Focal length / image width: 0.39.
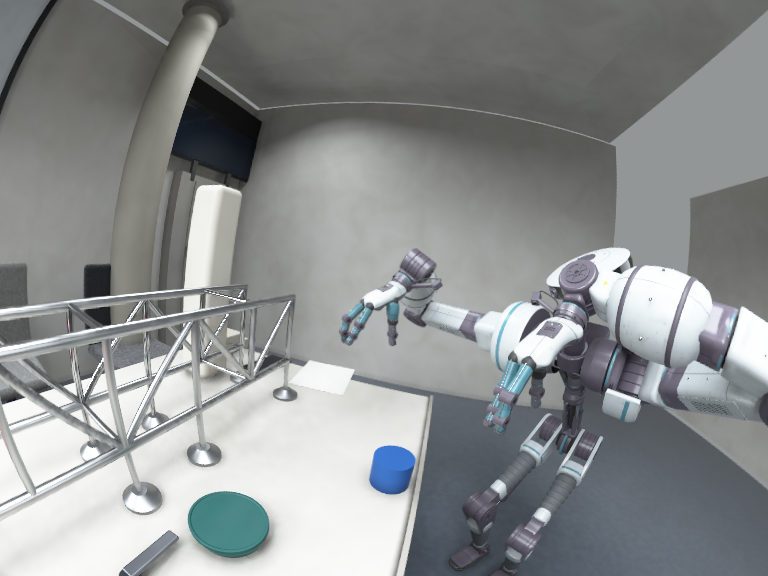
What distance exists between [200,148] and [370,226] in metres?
1.964

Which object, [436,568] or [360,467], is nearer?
[360,467]

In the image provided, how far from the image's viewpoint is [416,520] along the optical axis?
3.930 ft

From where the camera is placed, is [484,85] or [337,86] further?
[337,86]

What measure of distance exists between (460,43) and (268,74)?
2.019m

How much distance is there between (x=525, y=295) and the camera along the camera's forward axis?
270.0cm

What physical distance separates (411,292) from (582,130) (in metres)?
3.167

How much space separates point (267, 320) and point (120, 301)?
9.652 feet

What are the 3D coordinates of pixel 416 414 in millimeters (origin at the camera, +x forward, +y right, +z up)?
(999, 117, -454)

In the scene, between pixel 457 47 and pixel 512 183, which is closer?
pixel 457 47

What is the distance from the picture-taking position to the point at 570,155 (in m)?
2.488

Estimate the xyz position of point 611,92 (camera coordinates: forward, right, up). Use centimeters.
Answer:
(165.6, 199.3, 171.3)

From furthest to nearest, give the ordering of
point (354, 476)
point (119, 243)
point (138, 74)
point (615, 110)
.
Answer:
point (615, 110), point (138, 74), point (119, 243), point (354, 476)

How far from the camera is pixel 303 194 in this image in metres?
3.101

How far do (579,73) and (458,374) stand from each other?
3058 millimetres

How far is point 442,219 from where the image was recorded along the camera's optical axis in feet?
9.258

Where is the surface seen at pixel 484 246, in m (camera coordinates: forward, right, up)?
(2.756, 0.975, 0.403)

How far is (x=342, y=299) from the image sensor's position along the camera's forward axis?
10.106 ft

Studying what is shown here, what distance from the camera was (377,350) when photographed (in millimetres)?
3038

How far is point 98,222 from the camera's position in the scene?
1565 mm

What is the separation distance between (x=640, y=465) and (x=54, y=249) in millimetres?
4889

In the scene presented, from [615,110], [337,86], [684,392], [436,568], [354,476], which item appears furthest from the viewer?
[337,86]

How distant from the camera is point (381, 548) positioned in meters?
0.410
